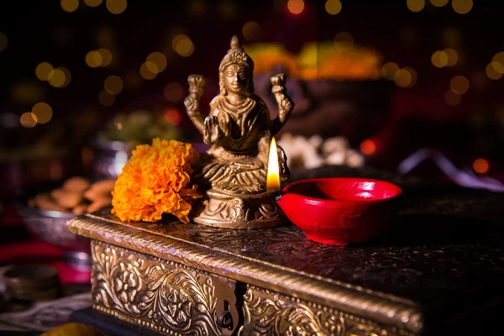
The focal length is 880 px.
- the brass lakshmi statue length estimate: 12.1 centimeters
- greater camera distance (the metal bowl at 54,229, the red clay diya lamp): The metal bowl
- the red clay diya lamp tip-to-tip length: 7.3 centimeters
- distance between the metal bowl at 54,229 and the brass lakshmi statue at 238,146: 22.0 centimeters
